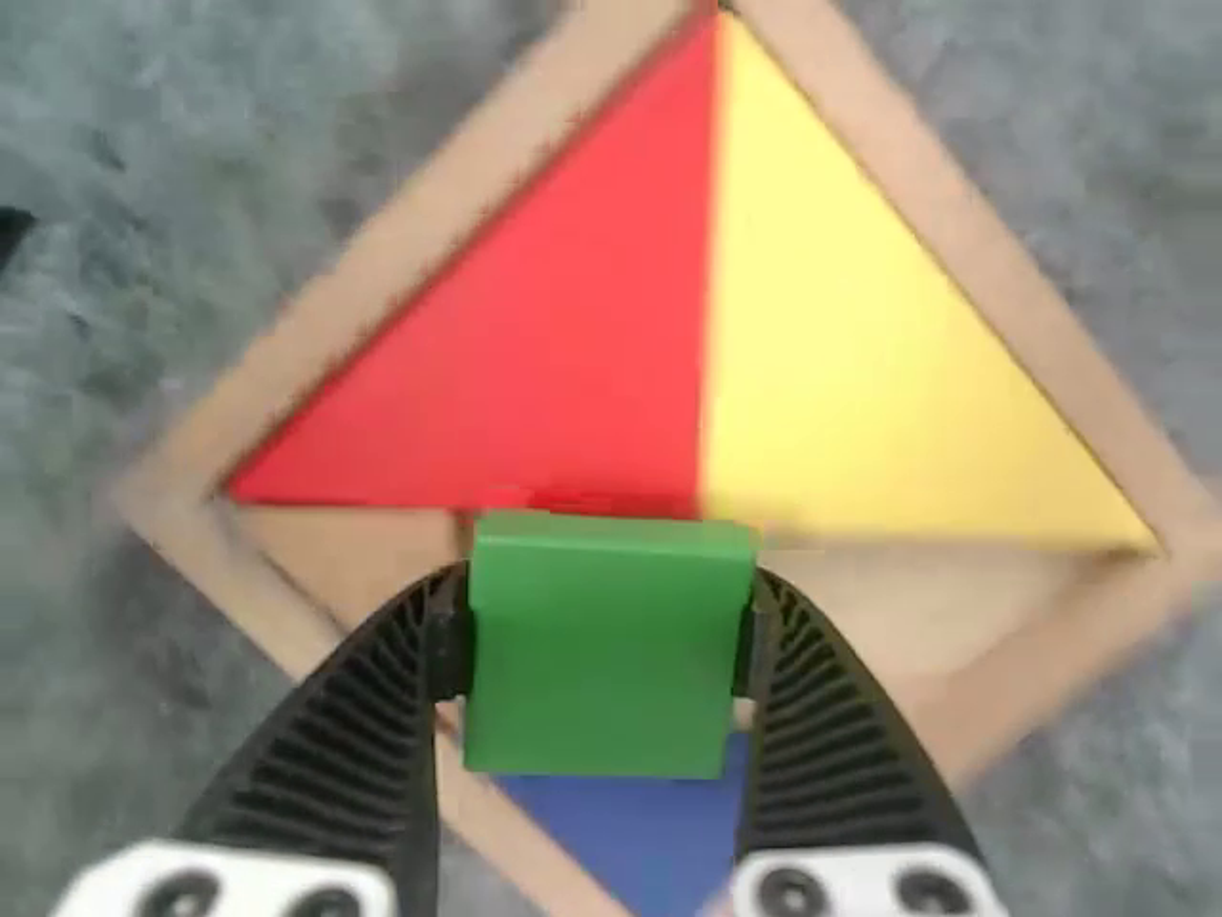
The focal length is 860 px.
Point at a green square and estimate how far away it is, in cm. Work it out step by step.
Position in the image: (602, 652)
Endpoints: (473, 642), (736, 654)
Span in the image = √((736 - 473)² + (654 - 642)²) = 263 px
Real span ≈ 3.4 cm
Depth = focal length · real span / span in the image = 860 · 3.4 / 263 = 11.1 cm
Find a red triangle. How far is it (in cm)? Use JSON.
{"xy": [537, 365], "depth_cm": 12.5}
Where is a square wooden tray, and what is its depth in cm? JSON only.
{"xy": [384, 251], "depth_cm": 12.3}
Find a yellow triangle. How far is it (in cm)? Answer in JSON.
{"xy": [860, 365], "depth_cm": 12.7}
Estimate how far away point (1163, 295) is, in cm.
13.3
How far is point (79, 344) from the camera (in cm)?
12.9
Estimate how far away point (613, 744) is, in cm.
11.4
